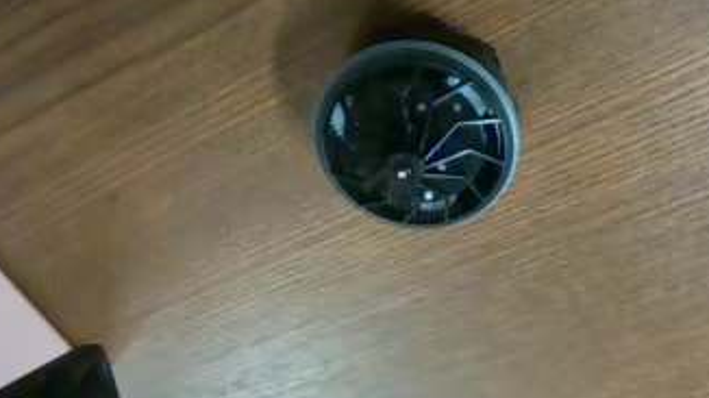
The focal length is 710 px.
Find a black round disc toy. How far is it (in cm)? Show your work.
Position in the image: (416, 127)
Edge pixels: (316, 132), (518, 132)
Apparent span = 518 − 316 = 202 px
Actual span ≈ 5.1 cm
Distance from the camera = focal length × actual span ÷ apparent span = 710 × 5.1 ÷ 202 = 17.9 cm
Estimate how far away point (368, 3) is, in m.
0.19
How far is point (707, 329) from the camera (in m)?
0.22
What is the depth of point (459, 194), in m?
0.18
